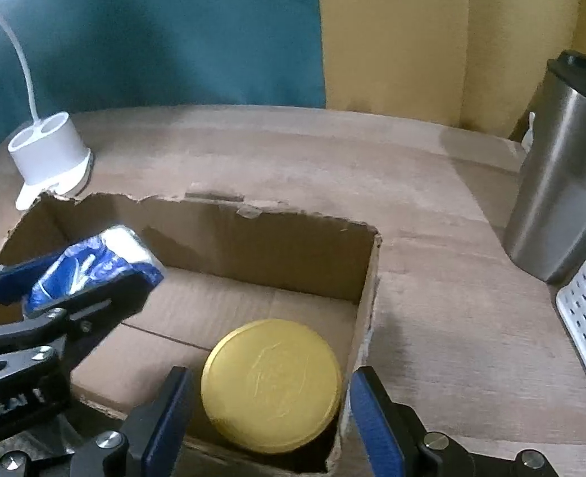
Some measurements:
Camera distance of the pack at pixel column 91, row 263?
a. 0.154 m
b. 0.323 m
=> a
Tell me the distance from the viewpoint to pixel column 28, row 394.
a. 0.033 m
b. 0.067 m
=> b
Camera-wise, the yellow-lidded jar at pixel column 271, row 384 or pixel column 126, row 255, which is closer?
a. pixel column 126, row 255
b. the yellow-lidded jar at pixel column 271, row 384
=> b
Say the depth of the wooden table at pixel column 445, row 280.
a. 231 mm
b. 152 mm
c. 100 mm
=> a
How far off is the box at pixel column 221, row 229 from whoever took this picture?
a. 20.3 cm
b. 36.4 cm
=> a
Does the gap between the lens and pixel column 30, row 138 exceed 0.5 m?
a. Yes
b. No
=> b
